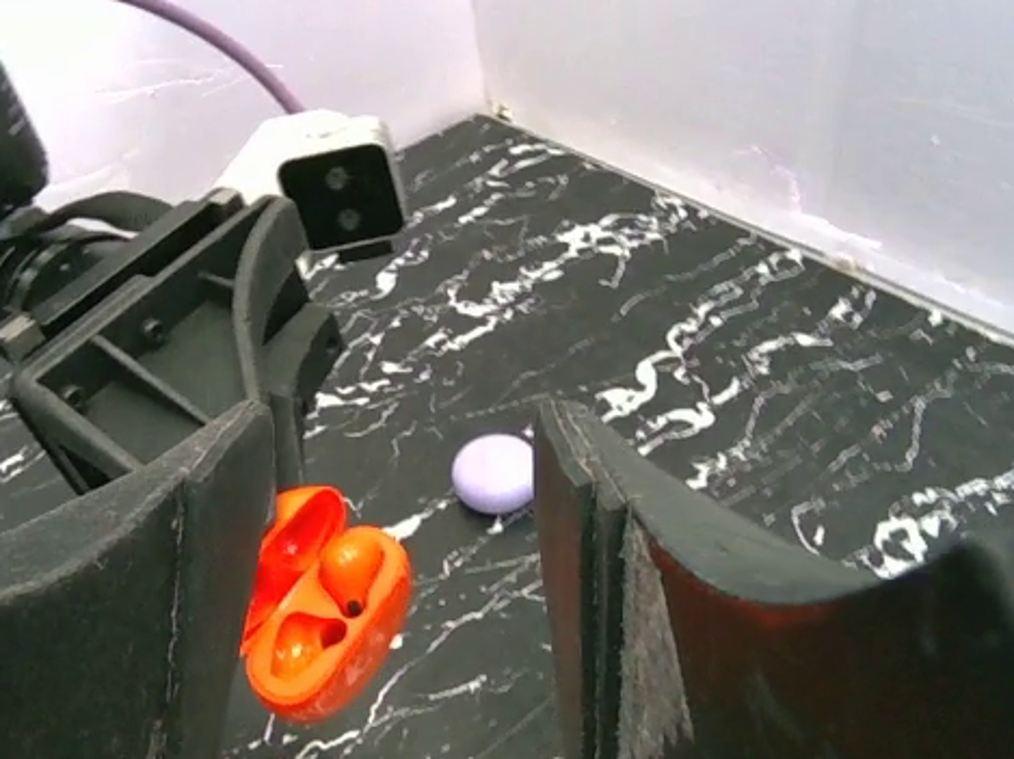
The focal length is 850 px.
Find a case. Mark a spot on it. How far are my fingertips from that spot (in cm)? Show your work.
Where the fingertips would meet: pixel (402, 415), depth ≈ 14.9 cm
Case: pixel (334, 582), depth ≈ 20.3 cm
Ahead = object depth - fingertip depth = 20.3 - 14.9 = 5.4 cm
Right of the fingertips ≈ -1.9 cm
Down from the fingertips ≈ 4.6 cm
Distance = sqrt(ahead^2 + right^2 + down^2) = sqrt(5.4^2 + (-1.9)^2 + 4.6^2) = 7.3 cm
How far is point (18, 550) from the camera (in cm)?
8.0
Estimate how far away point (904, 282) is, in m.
0.57
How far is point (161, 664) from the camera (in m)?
0.09
